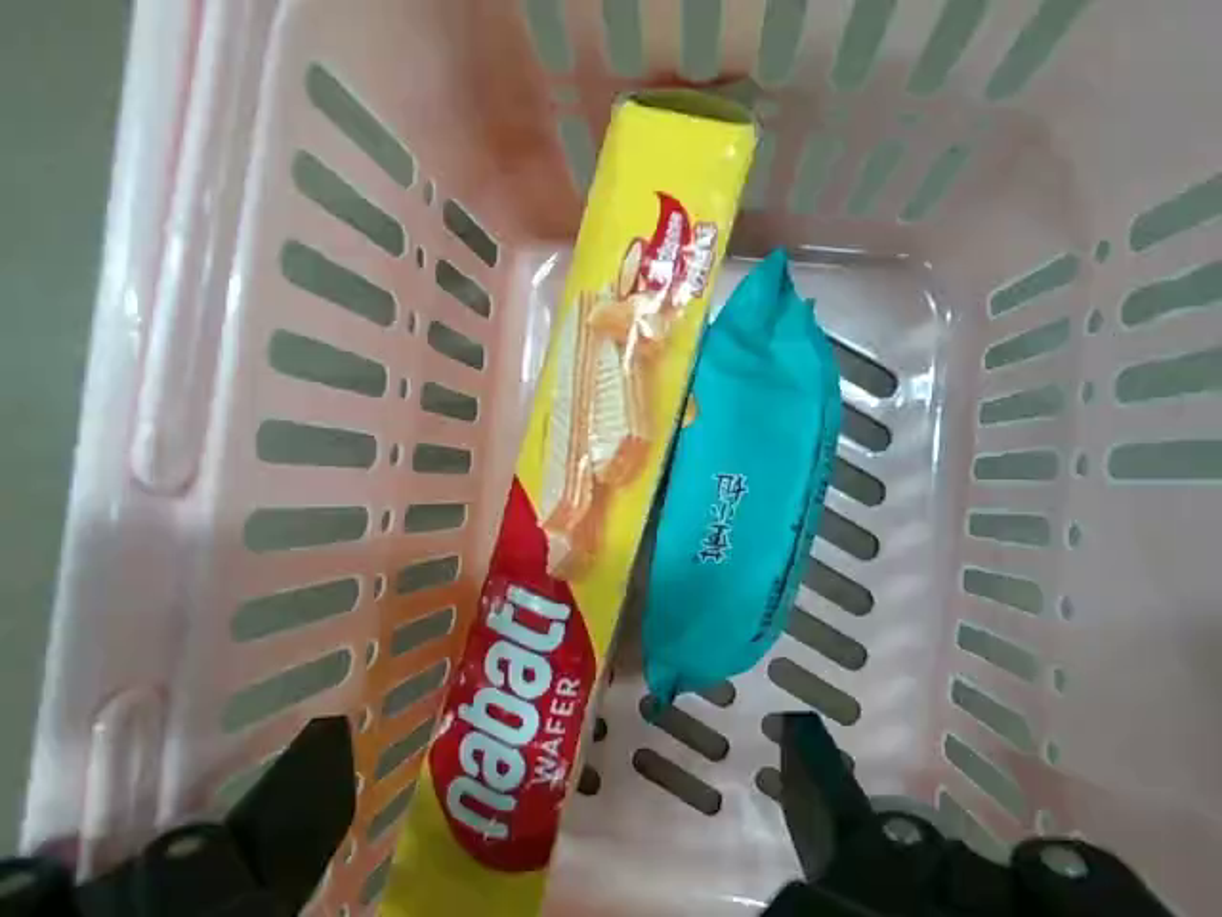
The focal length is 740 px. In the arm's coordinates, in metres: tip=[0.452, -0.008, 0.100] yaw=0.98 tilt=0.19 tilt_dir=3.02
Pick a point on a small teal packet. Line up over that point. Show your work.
Small teal packet: at (743, 505)
Going straight down, the gripper lands at: (574, 718)
Error right in the picture ≈ 0.040 m
Error up in the picture ≈ 0.045 m
Picture right, in the arm's axes = (cos(yaw), sin(yaw)) = (cos(0.98), sin(0.98)) = (0.557, 0.830)
Picture up, in the arm's axes = (-sin(yaw), cos(yaw)) = (-0.830, 0.557)
Move = error right × picture right + error up × picture up = 0.040 × (0.557, 0.830) + 0.045 × (-0.830, 0.557) = (-0.015, 0.058) m
New position = tip + move = (0.452, -0.008) + (-0.015, 0.058) = (0.437, 0.050) m
Length of the move = √((-0.015)² + 0.058²) = 0.060 m
Lined up before the move (within 0.02 m)? 0.060 ≥ 0.02, so no
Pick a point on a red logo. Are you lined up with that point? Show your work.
Red logo: at (512, 717)
Going straight down, the gripper lands at: (574, 718)
Error right in the picture ≈ -0.014 m
Error up in the picture ≈ 0.001 m
Picture right, in the arm's axes = (cos(yaw), sin(yaw)) = (cos(0.98), sin(0.98)) = (0.557, 0.830)
Picture up, in the arm's axes = (-sin(yaw), cos(yaw)) = (-0.830, 0.557)
Move = error right × picture right + error up × picture up = -0.014 × (0.557, 0.830) + 0.001 × (-0.830, 0.557) = (-0.009, -0.011) m
New position = tip + move = (0.452, -0.008) + (-0.009, -0.011) = (0.443, -0.019) m
Length of the move = √((-0.009)² + (-0.011)²) = 0.014 m
Lined up (within 0.02 m)? 0.014 < 0.02, so yes
